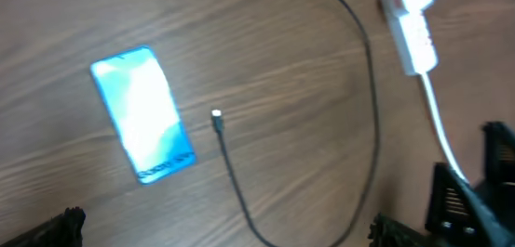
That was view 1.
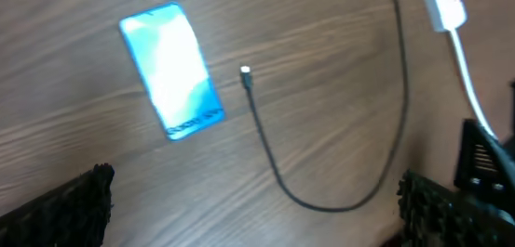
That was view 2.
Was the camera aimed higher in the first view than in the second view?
yes
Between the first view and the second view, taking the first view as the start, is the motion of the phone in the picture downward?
no
